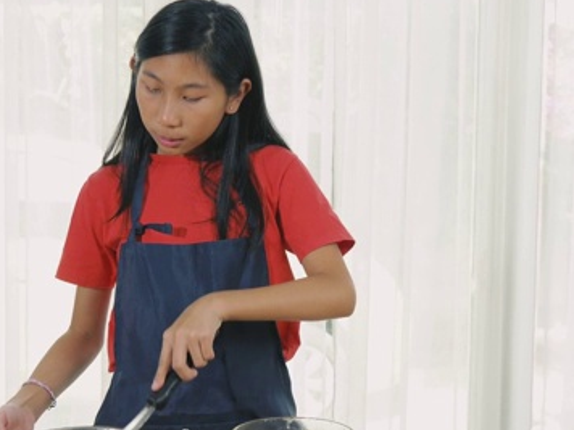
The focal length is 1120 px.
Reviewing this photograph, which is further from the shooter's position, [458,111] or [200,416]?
[458,111]

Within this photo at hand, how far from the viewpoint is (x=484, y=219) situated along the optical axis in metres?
3.26

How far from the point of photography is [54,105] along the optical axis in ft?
9.74

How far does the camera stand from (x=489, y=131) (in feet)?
10.6

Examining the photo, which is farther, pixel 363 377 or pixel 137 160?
pixel 363 377

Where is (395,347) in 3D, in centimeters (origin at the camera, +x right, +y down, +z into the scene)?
(31, 38, 320)

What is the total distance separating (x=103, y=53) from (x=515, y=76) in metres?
1.19

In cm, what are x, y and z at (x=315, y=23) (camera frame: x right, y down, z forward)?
(8, -53, 310)

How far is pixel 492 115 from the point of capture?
325 centimetres

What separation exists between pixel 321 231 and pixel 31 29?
1.33 m

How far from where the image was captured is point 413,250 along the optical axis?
322 centimetres

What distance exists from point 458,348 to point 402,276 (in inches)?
11.8

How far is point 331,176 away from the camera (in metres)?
3.12

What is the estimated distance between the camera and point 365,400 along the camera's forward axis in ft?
10.4

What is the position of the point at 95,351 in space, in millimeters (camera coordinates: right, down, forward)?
(-351, 252, 2069)

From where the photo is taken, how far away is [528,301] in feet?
10.8

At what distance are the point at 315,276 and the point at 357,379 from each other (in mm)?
1321

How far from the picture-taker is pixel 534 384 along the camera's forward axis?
3.36 m

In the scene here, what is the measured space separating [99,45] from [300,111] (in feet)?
1.86

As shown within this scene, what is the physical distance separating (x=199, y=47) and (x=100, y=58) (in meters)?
1.17

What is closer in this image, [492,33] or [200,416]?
[200,416]
